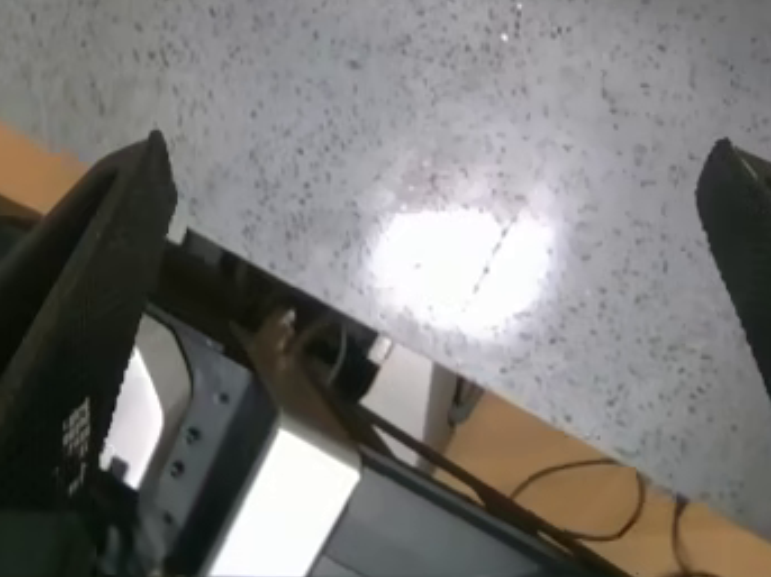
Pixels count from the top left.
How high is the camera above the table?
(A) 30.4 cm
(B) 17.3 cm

(A)

